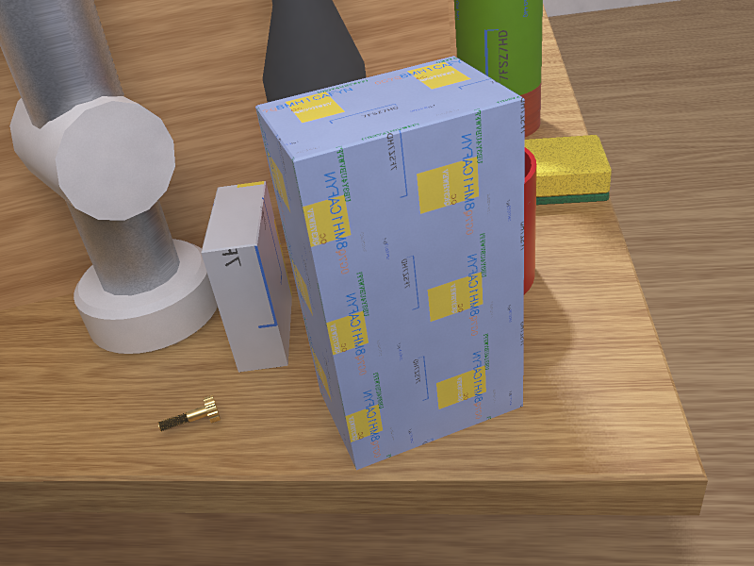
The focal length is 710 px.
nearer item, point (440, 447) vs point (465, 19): Point (440, 447).
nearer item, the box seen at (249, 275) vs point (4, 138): The box seen at (249, 275).
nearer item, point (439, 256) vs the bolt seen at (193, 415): Point (439, 256).
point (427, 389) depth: 33.6cm.
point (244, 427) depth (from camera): 38.0cm.
